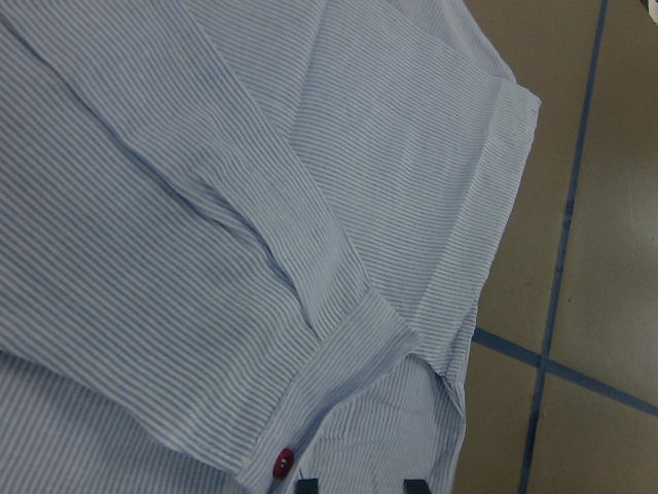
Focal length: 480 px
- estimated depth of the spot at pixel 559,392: 367mm.
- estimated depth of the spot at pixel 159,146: 202mm.
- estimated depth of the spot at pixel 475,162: 320mm.
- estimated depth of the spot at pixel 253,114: 230mm.
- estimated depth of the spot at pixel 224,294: 211mm.
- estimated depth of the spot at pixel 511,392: 334mm.
